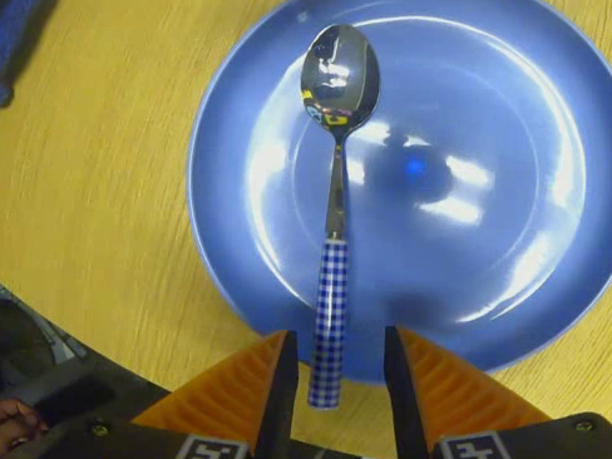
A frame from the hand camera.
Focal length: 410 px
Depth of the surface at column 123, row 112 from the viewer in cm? 21.6 centimeters
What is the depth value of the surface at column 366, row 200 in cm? 18.7 centimeters
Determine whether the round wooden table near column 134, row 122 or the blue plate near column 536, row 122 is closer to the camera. the blue plate
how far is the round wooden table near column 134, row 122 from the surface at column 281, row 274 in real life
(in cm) 12.9 centimeters
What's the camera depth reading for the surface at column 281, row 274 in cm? 19.5 centimeters
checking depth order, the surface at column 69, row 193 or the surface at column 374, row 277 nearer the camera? the surface at column 374, row 277
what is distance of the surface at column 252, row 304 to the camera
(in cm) 18.2 centimeters
